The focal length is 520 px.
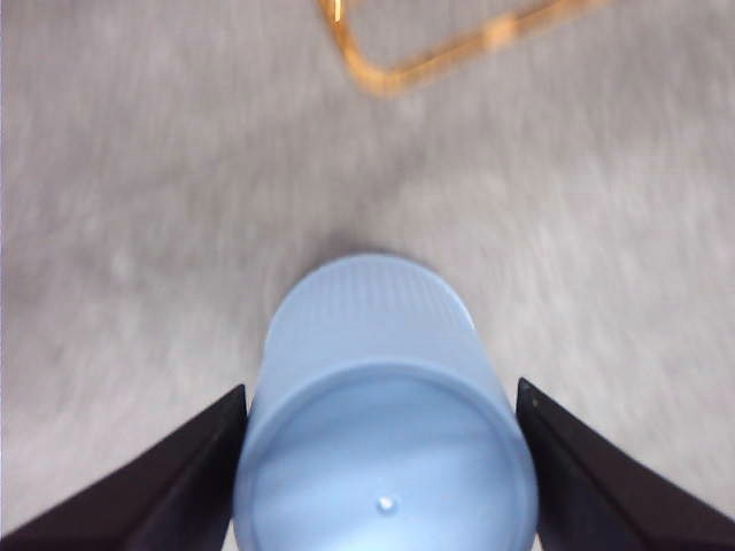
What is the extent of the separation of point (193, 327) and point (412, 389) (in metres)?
0.138

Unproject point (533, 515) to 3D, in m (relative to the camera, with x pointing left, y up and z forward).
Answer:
(-0.028, -0.045, 0.099)

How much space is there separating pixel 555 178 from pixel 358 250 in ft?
0.275

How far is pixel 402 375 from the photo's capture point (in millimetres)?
92

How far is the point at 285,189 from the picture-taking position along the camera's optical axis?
19.9 cm

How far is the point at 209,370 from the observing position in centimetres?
20.9

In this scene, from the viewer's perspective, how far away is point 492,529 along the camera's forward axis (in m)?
0.097

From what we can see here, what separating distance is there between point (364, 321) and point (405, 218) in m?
0.103

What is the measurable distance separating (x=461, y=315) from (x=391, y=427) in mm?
118

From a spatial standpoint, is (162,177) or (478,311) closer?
(162,177)

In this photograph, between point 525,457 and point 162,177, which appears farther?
point 162,177

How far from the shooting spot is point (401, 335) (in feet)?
0.331

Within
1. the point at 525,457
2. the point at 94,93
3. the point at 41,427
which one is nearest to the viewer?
the point at 525,457

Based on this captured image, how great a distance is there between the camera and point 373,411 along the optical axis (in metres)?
0.093

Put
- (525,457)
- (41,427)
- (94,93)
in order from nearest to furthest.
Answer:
(525,457) < (94,93) < (41,427)

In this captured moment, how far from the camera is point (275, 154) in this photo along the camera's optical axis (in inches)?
7.73

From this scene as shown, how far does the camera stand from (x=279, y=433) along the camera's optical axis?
9.3cm

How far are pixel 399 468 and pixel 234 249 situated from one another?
13.1 centimetres

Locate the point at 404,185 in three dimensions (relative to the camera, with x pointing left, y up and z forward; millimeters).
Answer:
(-9, 35, 204)

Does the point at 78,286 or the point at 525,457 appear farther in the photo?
the point at 78,286

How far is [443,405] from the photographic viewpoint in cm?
9.4

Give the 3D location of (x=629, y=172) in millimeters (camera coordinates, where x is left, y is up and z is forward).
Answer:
(-100, 41, 212)
